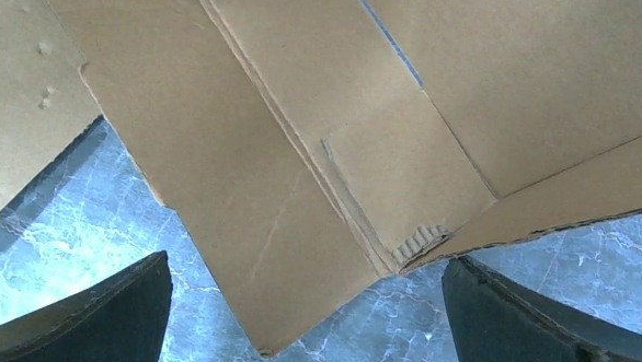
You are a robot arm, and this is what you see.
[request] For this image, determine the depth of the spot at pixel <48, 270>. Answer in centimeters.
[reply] Approximately 18.4 cm.
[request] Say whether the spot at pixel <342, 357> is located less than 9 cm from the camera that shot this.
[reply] No.
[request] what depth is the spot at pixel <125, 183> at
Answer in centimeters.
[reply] Approximately 19.4 cm.
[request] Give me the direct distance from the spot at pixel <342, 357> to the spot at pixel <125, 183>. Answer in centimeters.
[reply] Approximately 11.4 cm.
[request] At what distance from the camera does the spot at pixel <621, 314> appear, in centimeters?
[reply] Approximately 20.1 cm.
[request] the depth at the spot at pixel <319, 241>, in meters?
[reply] Approximately 0.169 m.
